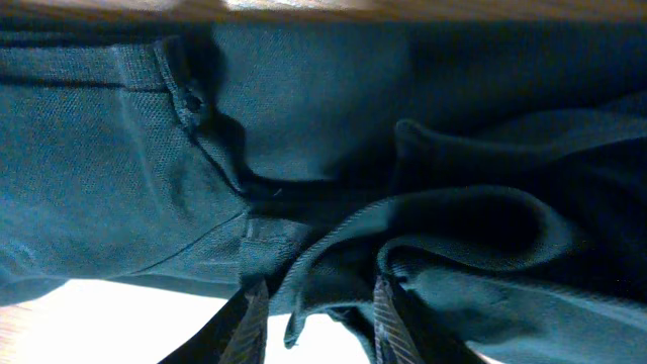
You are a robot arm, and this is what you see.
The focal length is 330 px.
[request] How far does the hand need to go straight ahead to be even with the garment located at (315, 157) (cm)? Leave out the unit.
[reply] 4.8
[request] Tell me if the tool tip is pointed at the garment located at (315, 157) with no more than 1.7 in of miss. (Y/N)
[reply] Y.
